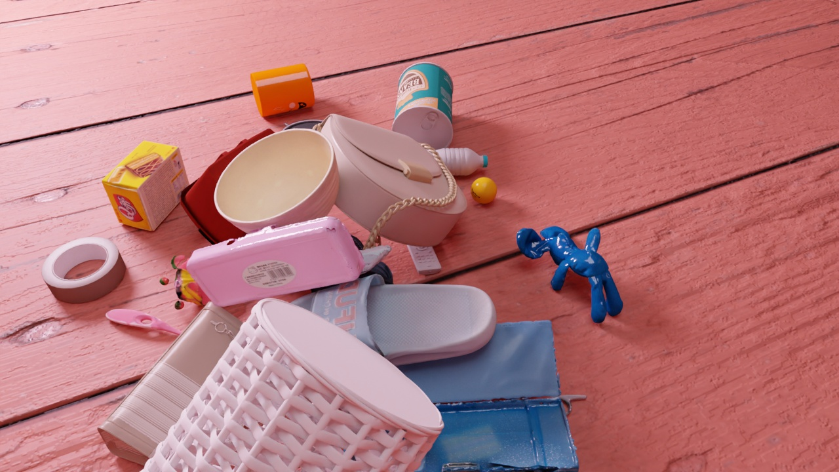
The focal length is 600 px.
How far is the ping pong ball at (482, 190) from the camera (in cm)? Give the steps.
Edges: (483, 176), (483, 204)
True span: about 4.2 cm
Span in pixels = 204 - 176 = 28 px
Depth = focal length * true span / span in pixels = 600 * 4.2 / 28 = 90.0 cm
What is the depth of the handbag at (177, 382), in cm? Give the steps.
Edges: (233, 316), (113, 454)
True span: about 19.7 cm
Span in pixels = sqrt((233 - 113)^2 + (454 - 316)^2) = 183 px
Depth = focal length * true span / span in pixels = 600 * 19.7 / 183 = 64.6 cm
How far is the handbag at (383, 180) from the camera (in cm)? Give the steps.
Edges: (335, 199), (466, 199)
True span: about 18.0 cm
Span in pixels = 466 - 335 = 131 px
Depth = focal length * true span / span in pixels = 600 * 18.0 / 131 = 82.4 cm
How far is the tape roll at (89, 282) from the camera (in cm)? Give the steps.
Edges: (41, 269), (126, 269)
True span: about 11.2 cm
Span in pixels = 126 - 41 = 85 px
Depth = focal length * true span / span in pixels = 600 * 11.2 / 85 = 79.1 cm
